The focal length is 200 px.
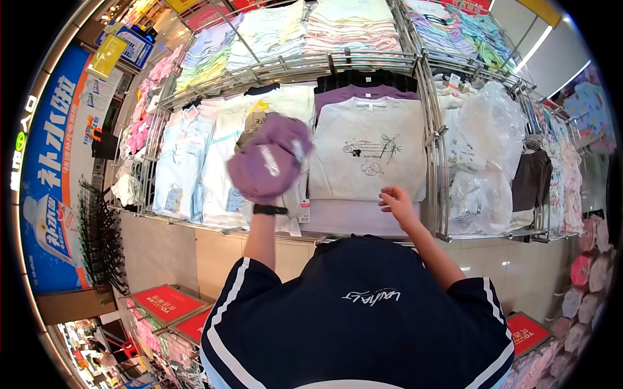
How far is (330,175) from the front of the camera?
76.0 centimetres

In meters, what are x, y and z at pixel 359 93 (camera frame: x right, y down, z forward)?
(0.173, -0.442, 0.749)

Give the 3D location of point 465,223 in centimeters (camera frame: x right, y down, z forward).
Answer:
(54.6, 9.4, 59.0)

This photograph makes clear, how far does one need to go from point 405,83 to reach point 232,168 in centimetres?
77.8

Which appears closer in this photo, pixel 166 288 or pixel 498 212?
pixel 498 212

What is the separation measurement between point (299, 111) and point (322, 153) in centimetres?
21.6

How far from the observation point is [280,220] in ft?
2.381

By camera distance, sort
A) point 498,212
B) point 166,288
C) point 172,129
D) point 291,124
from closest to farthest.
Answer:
1. point 291,124
2. point 498,212
3. point 172,129
4. point 166,288

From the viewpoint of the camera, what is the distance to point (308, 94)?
798 millimetres

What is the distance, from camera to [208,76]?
0.908 m

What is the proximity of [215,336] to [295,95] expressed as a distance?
2.931 ft

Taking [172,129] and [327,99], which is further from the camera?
[172,129]

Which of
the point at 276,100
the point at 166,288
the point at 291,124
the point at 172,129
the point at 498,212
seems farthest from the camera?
the point at 166,288

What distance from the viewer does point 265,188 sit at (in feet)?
1.379

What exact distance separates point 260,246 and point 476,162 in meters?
0.835

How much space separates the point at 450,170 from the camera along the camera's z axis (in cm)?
64.3

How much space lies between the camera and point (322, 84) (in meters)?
0.800

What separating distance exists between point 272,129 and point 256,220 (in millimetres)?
219

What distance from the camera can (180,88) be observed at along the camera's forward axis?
951 millimetres

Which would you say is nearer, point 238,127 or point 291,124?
point 291,124

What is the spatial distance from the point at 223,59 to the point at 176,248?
2042 millimetres

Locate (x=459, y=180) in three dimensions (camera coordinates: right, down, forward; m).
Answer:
(0.487, -0.060, 0.562)

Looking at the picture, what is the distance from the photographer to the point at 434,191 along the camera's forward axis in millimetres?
598
